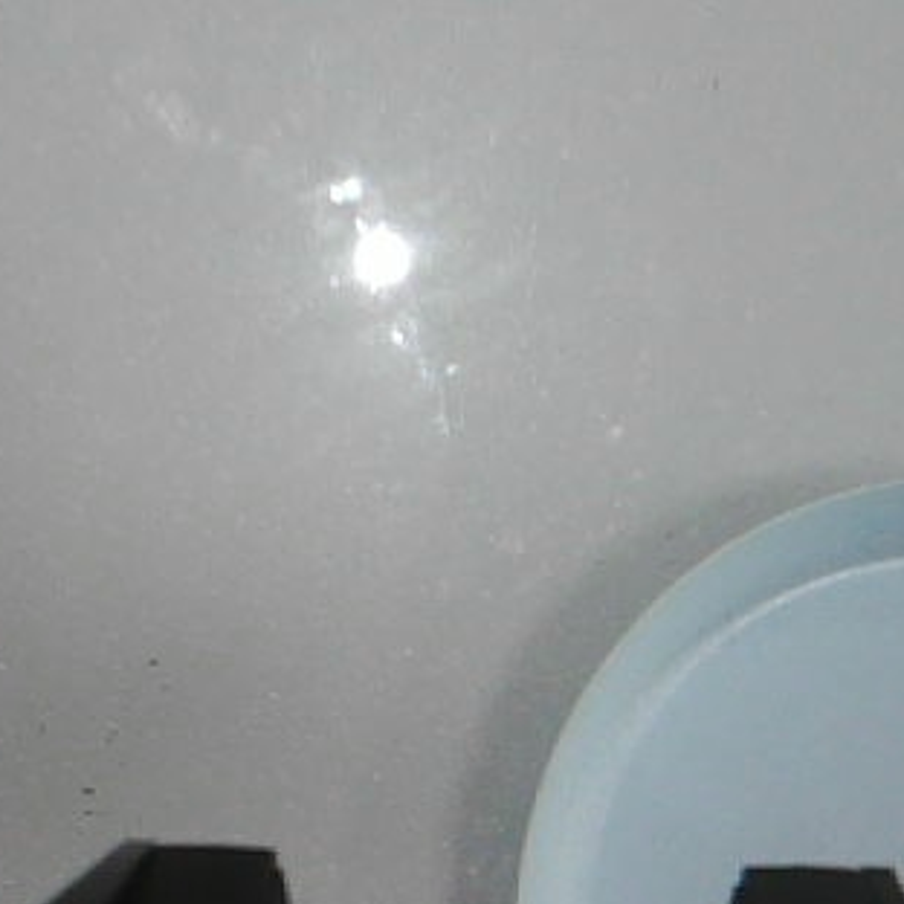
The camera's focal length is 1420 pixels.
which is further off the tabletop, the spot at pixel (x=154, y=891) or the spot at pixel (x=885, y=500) The spot at pixel (x=154, y=891) is higher.
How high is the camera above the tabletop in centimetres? The camera is at 29.8 cm.
